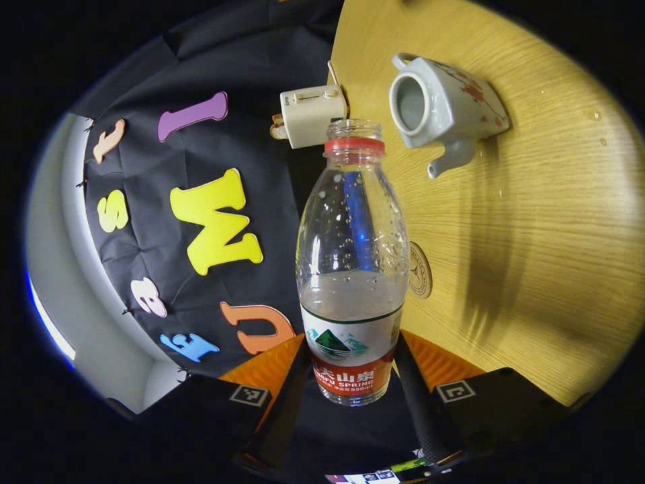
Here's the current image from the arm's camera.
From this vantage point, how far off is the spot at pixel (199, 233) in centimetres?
63.0 cm.
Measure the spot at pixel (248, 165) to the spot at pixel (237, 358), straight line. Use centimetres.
86.1 cm.
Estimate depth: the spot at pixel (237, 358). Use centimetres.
76.0 cm.
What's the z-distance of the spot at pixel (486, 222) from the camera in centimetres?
15.5 cm.
